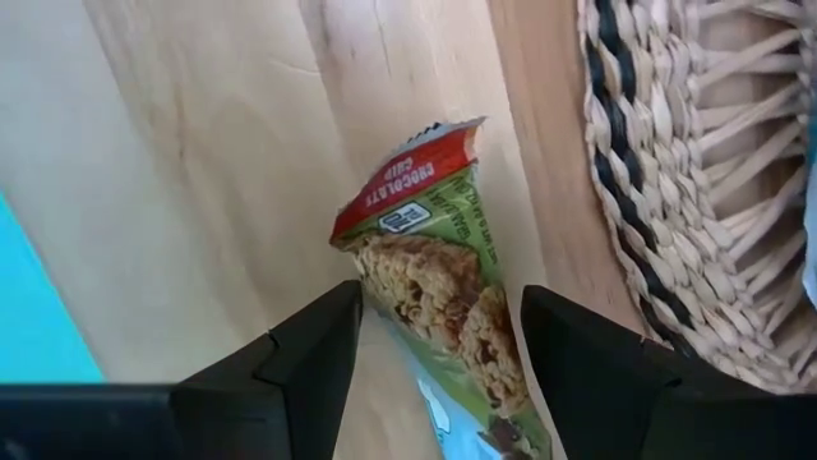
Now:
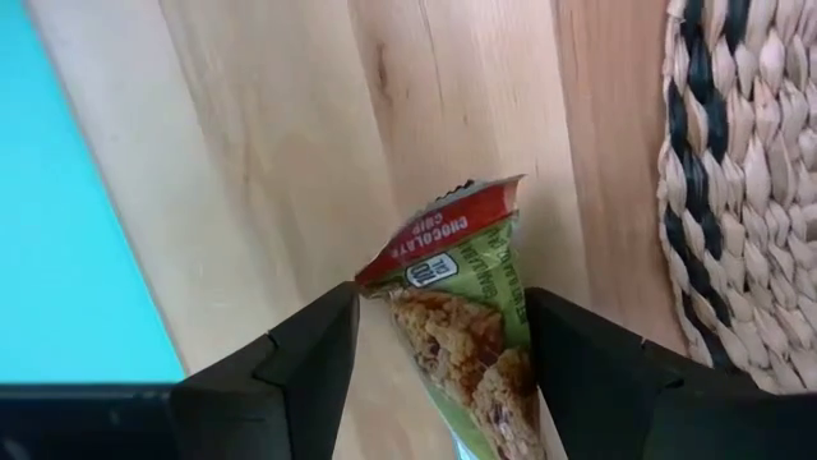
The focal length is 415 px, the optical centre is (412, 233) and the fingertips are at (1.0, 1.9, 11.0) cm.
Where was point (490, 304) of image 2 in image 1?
[466, 244]
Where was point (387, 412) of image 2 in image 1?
[357, 395]
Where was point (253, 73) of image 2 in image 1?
[182, 30]
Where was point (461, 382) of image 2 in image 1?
[446, 326]
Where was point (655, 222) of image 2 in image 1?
[587, 165]
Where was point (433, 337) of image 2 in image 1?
[415, 282]
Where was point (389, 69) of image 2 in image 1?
[334, 31]
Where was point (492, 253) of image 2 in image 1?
[460, 197]
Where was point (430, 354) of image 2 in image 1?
[413, 301]
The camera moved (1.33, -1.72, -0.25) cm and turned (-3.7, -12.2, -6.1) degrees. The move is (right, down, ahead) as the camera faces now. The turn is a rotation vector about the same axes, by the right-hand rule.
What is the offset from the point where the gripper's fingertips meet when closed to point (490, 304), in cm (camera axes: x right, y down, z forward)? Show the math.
Match in image 1: (466, 244)
Lens distortion: small
With the camera's turn undone = (466, 244) rotated by (3.7, 12.2, 6.1) degrees = (560, 228)
Disparity in y = 228 - 304 = -76 px
Pixels from centre = 228 - 233 = -5 px
Depth = (focal length * move down - pixels from centre * move ahead) / disparity = (415 * (-1.72) - (-5) * (-0.25)) / (-76) = (-713.8 - 1.25) / (-76) = -715.05 / (-76) = 9.4 cm
Right of the camera = (x - centre x) * depth / focal length = (490 - 412) * 9.4 / 415 = 1.8 cm
Down from the camera = (y - centre y) * depth / focal length = (304 - 233) * 9.4 / 415 = 1.6 cm
Offset = (right, down, depth) - fingertips = (1.8, 1.6, 9.4) - (1.0, 1.9, 11.0) = (0.8, -0.3, -1.6) cm
If I closed now, would that point be between the fingertips? yes
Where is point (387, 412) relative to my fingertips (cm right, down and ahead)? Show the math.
Match in image 1: (357, 395)
Lens distortion: small
With the camera's turn undone = (357, 395) rotated by (3.7, 12.2, 6.1) degrees = (431, 362)
Disparity in y = 362 - 412 = -50 px
Pixels from centre = 362 - 233 = 129 px
Depth = (focal length * move down - pixels from centre * move ahead) / disparity = (415 * (-1.72) - 129 * (-0.25)) / (-50) = (-713.8 - (-32.25)) / (-50) = -681.55 / (-50) = 13.6 cm
Right of the camera = (x - centre x) * depth / focal length = (387 - 412) * 13.6 / 415 = -0.8 cm
Down from the camera = (y - centre y) * depth / focal length = (412 - 233) * 13.6 / 415 = 5.9 cm
Offset = (right, down, depth) - fingertips = (-0.8, 5.9, 13.6) - (1.0, 1.9, 11.0) = (-1.8, 4.0, 2.6) cm
If I closed now, would that point be between the fingertips? no
